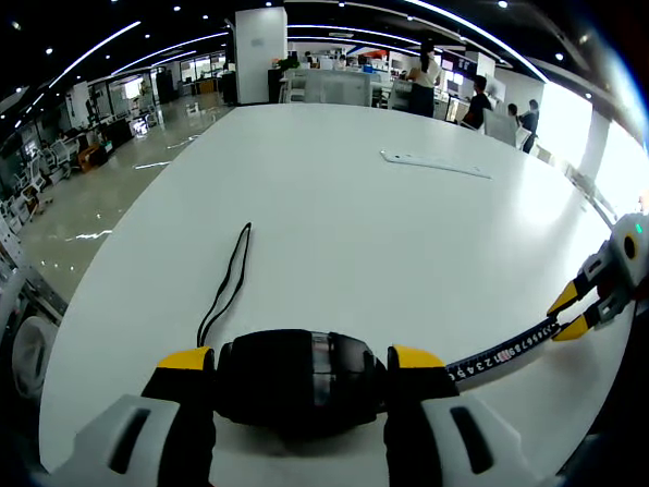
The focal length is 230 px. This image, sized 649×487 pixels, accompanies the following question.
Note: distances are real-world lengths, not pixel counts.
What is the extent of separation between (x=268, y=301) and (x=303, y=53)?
640.3 cm

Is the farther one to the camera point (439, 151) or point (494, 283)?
point (439, 151)

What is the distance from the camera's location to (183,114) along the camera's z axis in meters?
3.735

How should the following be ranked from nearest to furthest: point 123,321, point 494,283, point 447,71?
1. point 123,321
2. point 494,283
3. point 447,71

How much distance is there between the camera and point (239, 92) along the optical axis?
431.1 cm

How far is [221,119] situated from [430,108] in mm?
2973

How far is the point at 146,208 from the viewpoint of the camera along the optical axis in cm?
27.9

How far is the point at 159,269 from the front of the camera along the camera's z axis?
20.3 centimetres

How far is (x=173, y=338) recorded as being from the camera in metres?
0.153

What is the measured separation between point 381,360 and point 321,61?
5.683 metres

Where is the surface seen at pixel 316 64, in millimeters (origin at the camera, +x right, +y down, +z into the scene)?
(-121, -4100, 4069)

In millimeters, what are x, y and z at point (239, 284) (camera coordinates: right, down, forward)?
(-79, 38, 198)

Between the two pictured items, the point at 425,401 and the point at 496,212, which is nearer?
the point at 425,401

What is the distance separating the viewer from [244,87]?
4268 mm

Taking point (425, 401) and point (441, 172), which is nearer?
point (425, 401)

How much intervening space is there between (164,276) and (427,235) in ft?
1.016

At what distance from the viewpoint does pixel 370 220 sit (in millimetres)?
282

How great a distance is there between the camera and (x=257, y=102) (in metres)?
4.497

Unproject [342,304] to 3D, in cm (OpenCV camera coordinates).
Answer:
(1.6, 5.3, 19.5)

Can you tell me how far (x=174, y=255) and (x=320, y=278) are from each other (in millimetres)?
167

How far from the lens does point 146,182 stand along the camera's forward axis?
6.231 ft

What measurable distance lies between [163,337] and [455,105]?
14.706 ft

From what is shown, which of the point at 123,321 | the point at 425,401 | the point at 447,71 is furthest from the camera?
the point at 447,71
